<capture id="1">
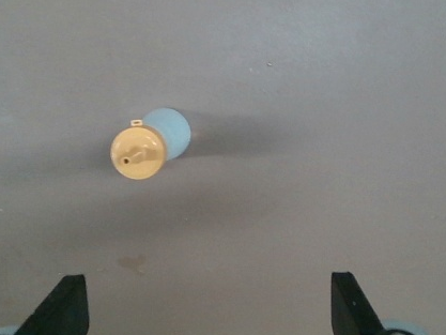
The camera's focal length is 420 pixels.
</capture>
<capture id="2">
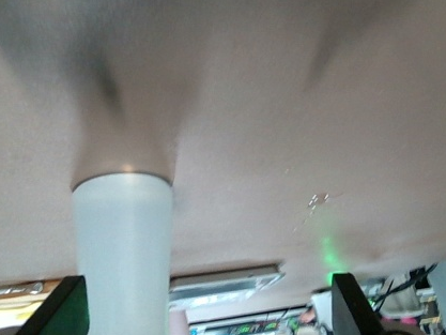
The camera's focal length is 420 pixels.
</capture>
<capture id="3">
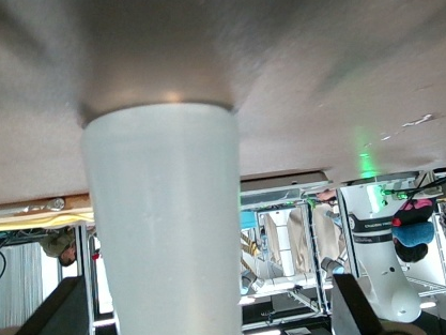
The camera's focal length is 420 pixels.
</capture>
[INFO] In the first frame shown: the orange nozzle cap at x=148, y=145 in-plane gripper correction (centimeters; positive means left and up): (7.5, 1.3)
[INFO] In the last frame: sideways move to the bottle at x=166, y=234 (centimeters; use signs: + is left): 1.6
